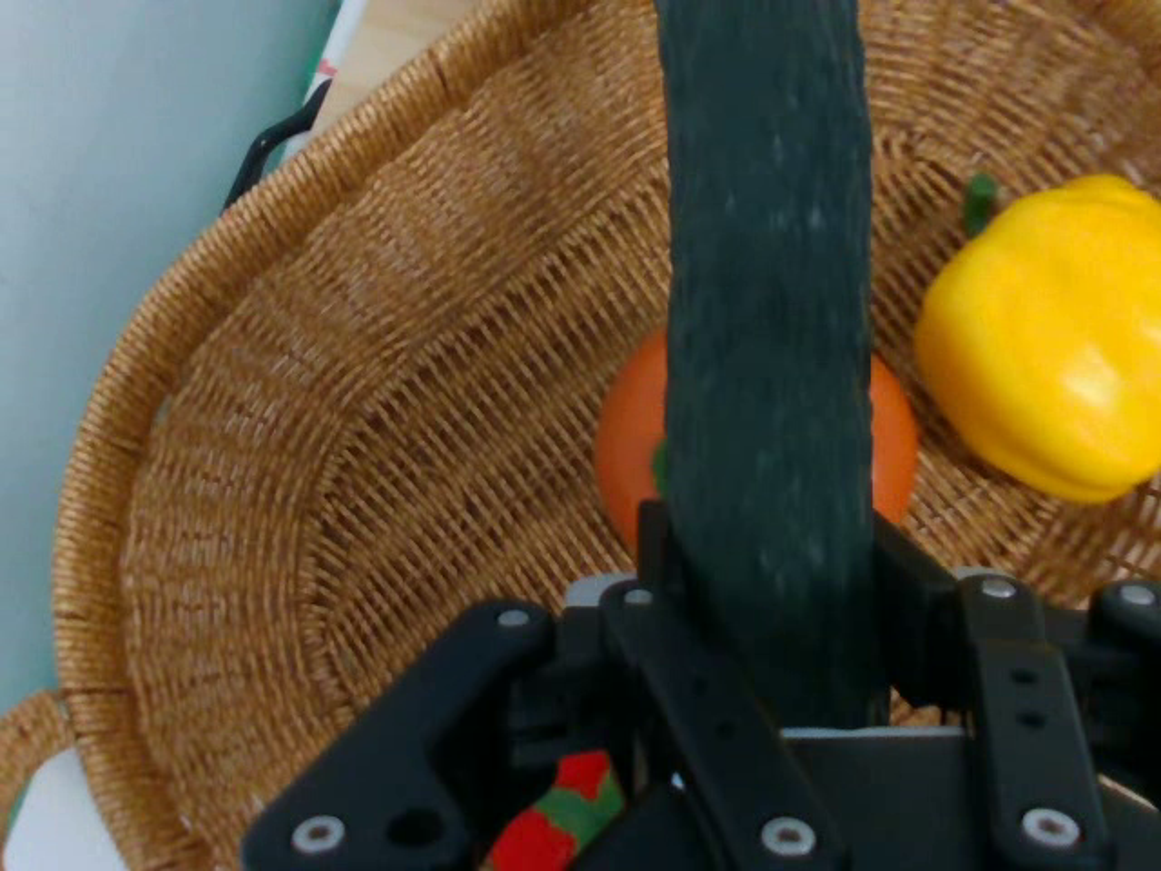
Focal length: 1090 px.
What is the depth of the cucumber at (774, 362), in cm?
16.0
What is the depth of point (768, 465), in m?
0.159
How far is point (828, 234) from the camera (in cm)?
15.9
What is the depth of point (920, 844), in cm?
10.3
